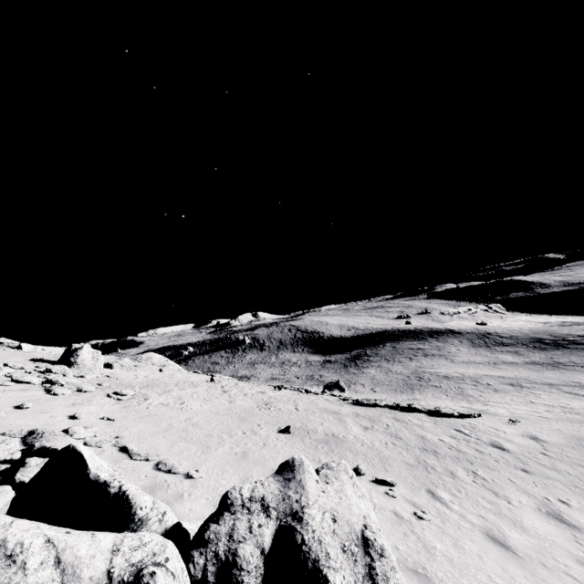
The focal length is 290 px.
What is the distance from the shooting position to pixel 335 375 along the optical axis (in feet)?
196

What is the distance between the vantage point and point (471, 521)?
889 centimetres

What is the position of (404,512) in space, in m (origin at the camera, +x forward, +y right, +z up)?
(8.95, 3.45, -6.75)

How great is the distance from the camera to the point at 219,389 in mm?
25047

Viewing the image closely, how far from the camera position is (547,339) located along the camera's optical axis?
61500mm

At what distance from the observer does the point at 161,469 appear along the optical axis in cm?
927

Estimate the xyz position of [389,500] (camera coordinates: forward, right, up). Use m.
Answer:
(9.53, 3.17, -6.81)

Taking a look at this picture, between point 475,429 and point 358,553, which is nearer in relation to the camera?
point 358,553

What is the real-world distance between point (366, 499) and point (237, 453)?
7295mm

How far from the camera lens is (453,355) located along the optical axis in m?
60.4

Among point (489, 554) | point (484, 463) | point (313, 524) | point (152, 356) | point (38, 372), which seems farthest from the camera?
point (152, 356)

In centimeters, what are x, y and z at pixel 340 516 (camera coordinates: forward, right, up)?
(488, 82, -375)

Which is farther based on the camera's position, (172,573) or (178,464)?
(178,464)

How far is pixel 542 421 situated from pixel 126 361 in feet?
144

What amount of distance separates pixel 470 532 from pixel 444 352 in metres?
62.0

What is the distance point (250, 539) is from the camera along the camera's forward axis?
13.8ft

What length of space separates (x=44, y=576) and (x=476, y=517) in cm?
1117

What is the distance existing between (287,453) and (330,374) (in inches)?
2039

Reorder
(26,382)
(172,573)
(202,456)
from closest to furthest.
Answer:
(172,573) → (202,456) → (26,382)

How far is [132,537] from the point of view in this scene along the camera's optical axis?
3643 mm

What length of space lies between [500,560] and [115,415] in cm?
1537

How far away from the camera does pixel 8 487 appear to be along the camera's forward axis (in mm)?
6891

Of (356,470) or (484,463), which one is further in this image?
(484,463)
